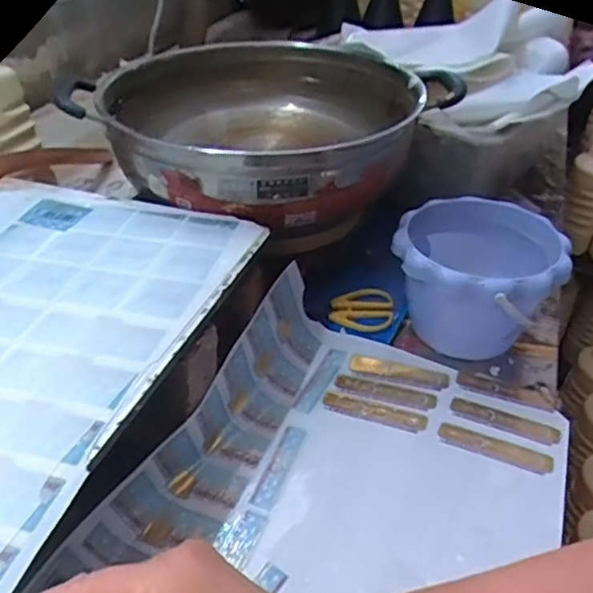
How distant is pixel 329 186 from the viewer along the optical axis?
1.797 ft

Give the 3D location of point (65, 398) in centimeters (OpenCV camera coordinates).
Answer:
(-14.4, 6.4, 38.9)

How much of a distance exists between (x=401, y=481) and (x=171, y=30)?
999 millimetres

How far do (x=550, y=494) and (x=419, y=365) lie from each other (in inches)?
6.31

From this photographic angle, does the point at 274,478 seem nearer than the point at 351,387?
Yes

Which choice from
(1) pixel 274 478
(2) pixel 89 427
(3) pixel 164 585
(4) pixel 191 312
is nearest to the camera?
(3) pixel 164 585

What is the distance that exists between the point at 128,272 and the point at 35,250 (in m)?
0.093

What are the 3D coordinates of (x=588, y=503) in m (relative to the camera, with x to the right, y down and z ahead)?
(0.445, 0.315, 0.949)

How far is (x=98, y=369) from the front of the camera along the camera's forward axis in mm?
407

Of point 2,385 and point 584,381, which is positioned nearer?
point 2,385

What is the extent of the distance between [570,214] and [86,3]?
0.962 m

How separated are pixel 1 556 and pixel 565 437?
0.430m

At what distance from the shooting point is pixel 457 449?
522 mm

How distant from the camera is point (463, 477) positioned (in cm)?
50.6

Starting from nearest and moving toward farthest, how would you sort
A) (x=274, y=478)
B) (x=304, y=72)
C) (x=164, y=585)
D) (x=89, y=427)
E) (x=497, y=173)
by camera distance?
(x=164, y=585)
(x=89, y=427)
(x=274, y=478)
(x=304, y=72)
(x=497, y=173)

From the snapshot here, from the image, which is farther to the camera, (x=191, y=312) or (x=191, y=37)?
(x=191, y=37)

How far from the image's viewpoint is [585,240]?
1.253 meters

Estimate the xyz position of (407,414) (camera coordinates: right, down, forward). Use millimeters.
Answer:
(98, 104, 549)

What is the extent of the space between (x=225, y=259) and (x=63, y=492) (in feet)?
0.734

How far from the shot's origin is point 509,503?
19.15 inches

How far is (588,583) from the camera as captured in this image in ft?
1.035

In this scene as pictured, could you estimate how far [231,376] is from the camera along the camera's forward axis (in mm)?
513

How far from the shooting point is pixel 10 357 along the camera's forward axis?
42.1 centimetres
